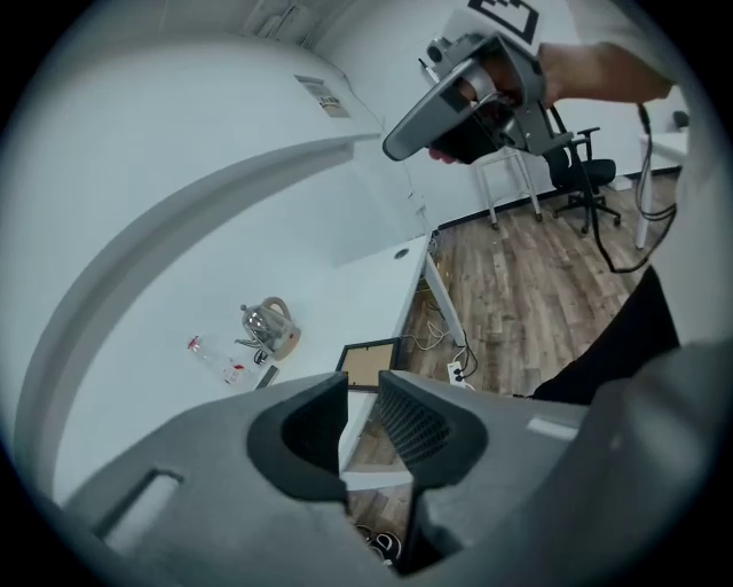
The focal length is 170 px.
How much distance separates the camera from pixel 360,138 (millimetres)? 1384 millimetres.
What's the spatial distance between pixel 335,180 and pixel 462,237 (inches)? 61.1 inches.
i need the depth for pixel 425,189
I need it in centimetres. 199.9 centimetres.
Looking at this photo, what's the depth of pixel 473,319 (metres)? 1.065 metres.
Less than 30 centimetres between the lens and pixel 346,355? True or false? False.
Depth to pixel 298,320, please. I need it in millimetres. 755 millimetres.
